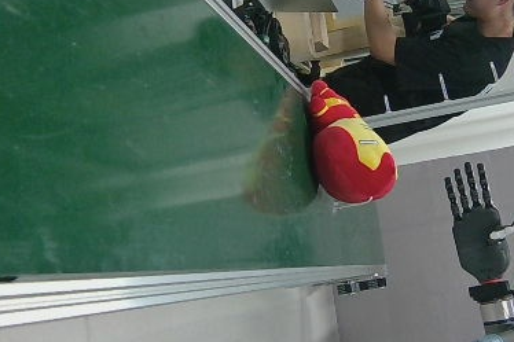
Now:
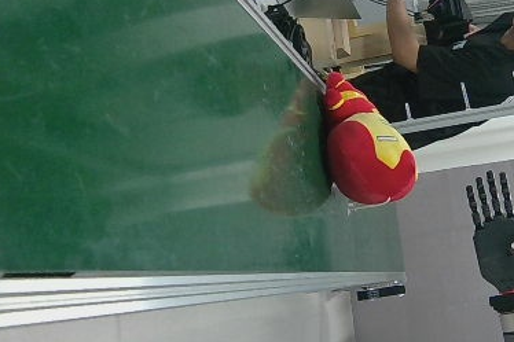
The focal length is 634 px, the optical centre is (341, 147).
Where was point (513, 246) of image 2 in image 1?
[491, 236]
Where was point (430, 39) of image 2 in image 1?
[408, 30]
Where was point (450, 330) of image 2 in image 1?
[432, 321]
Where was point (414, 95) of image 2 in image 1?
[392, 87]
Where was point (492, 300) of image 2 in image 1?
[472, 290]
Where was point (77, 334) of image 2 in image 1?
[44, 337]
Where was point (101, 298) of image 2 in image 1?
[48, 302]
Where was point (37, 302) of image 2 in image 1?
out of view
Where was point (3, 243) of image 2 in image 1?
out of view
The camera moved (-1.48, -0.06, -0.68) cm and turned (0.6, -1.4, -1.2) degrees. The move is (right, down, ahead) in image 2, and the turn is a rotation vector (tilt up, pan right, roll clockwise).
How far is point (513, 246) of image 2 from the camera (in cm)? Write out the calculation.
Same point in image 1: (491, 236)
Lens distortion: small
With the camera's turn undone = (491, 236) rotated by (-0.6, 1.4, 1.2) degrees = (506, 247)
Parallax in x = 506 - 513 = -7 px, too small to triangulate
Depth ≈ 135.8 cm
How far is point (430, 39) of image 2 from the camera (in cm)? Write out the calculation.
Same point in image 1: (408, 30)
Lens distortion: small
With the camera's turn undone = (408, 30) rotated by (-0.6, 1.4, 1.2) degrees = (426, 38)
Parallax in x = 426 - 430 = -4 px, too small to triangulate
Depth ≈ 223.5 cm
